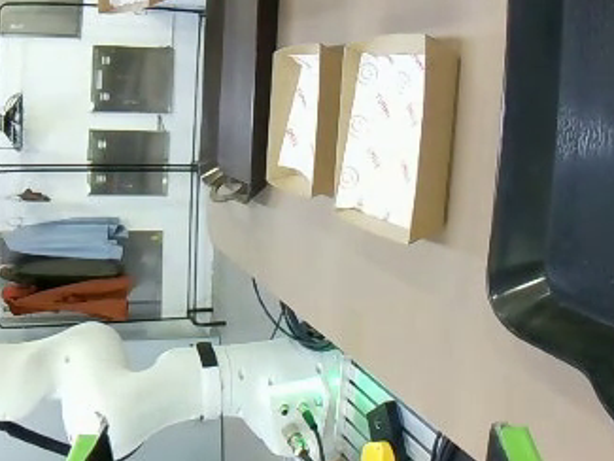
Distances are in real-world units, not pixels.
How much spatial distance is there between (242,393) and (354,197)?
51.1cm

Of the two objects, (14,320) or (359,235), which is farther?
(14,320)

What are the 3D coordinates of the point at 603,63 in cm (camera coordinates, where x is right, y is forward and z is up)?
(15.0, 31.9, 8.5)

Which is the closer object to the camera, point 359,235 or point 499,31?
point 499,31

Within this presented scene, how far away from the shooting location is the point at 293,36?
0.747 m

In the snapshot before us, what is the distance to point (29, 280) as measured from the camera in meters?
3.963

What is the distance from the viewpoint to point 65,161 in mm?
3941

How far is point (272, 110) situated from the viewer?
72.9cm

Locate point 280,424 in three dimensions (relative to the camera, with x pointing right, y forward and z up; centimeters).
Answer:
(-3.8, 97.8, -28.4)

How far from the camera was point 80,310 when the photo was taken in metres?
4.069

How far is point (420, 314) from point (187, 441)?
4098 millimetres

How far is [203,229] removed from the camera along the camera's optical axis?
4.268 meters

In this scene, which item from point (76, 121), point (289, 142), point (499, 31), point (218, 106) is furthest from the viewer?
point (76, 121)

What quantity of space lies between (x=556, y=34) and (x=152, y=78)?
393.2cm

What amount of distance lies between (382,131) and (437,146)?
6.2 cm

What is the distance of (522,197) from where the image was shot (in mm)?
362

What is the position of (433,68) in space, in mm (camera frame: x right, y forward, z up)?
(85, 448, 109)

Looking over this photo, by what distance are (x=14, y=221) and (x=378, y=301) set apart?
149.37 inches

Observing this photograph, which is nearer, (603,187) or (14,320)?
(603,187)

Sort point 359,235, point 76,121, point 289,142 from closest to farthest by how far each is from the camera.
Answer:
point 359,235 → point 289,142 → point 76,121

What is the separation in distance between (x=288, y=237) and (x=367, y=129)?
10.32 inches

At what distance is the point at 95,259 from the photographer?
4.077 m

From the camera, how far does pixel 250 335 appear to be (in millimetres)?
3747
